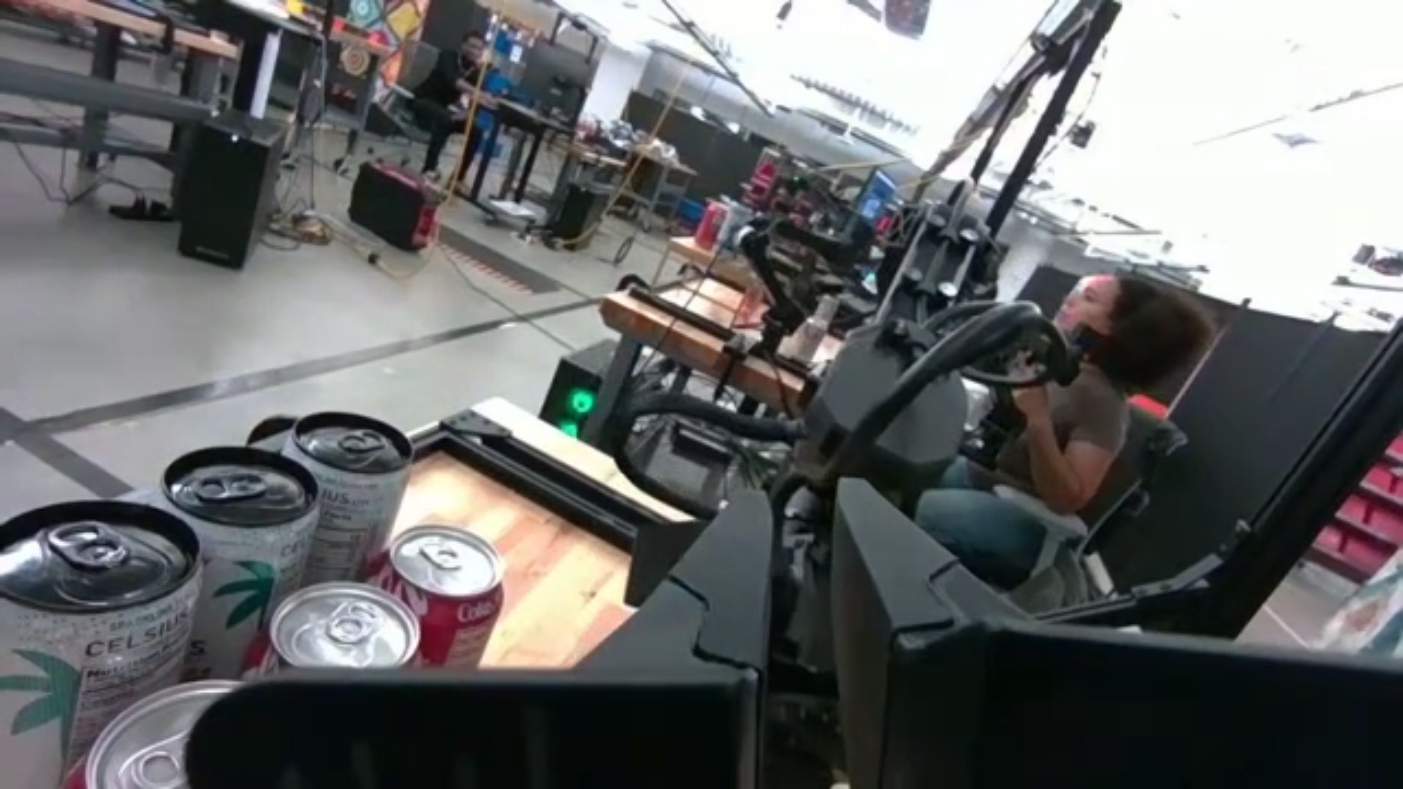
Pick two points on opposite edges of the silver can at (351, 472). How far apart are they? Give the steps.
True span ≈ 7.3 cm
Edge pixels: (341, 414), (366, 559)
Apparent span = √((366 - 341)² + (559 - 414)²) = 147 px
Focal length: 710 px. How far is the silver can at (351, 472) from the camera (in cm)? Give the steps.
Depth = focal length · true span / apparent span = 710 · 7.3 / 147 = 35.3 cm
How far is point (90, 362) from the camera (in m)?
2.152
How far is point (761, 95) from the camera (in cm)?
492.3
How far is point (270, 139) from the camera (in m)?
3.169
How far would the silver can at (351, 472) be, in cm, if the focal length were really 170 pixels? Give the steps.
Depth = focal length · true span / apparent span = 170 · 7.3 / 147 = 8.4 cm
